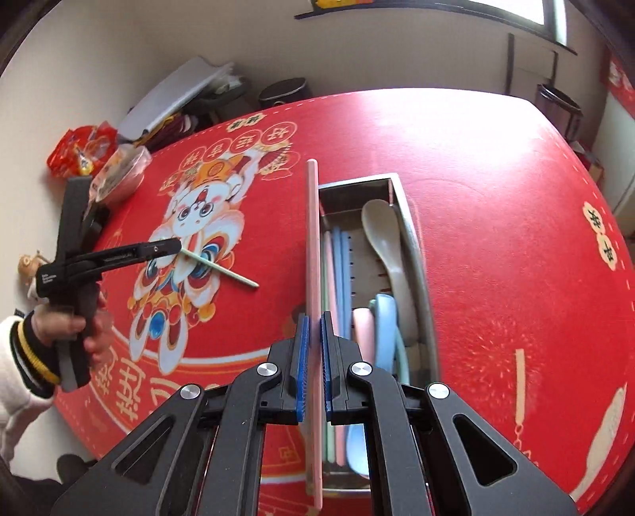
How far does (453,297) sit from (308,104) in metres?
0.48

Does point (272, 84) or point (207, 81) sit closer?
point (207, 81)

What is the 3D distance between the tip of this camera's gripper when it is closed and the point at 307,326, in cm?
1.9

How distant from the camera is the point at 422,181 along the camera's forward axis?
0.896 ft

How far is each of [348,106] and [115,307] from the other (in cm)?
57.3

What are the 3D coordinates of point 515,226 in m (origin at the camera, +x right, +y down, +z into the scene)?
(0.234, -0.044, 0.209)

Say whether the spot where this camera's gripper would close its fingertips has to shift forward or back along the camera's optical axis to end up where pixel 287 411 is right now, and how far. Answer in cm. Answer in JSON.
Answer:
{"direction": "back", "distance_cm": 6.4}

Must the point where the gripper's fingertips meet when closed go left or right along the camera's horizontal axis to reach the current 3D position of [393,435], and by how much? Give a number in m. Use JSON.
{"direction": "right", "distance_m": 0.020}

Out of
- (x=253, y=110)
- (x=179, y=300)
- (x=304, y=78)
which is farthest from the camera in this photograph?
(x=253, y=110)

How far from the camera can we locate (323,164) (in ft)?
1.10

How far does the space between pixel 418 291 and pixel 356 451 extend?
13.2cm

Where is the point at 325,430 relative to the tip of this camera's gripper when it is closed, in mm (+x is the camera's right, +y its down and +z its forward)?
(9, 95, 33)

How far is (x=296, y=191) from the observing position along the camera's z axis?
1.049 feet

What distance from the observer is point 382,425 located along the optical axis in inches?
2.09

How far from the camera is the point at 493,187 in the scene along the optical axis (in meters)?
0.24

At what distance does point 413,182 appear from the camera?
0.28 metres

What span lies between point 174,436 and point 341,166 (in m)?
0.34

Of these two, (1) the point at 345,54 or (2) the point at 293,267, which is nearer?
(2) the point at 293,267

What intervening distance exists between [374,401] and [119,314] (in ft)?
1.40

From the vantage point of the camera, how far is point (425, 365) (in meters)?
0.16

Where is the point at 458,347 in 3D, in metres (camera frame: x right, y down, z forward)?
(0.127, 0.073, 0.178)

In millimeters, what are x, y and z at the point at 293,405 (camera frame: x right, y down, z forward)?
(-6, 44, 67)

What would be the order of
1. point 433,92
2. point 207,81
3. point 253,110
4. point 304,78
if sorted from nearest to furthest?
1. point 433,92
2. point 207,81
3. point 304,78
4. point 253,110

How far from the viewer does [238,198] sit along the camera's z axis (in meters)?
0.35

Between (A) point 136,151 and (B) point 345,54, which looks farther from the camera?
(B) point 345,54

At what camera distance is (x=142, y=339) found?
0.895 ft

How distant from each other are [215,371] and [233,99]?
1081 millimetres
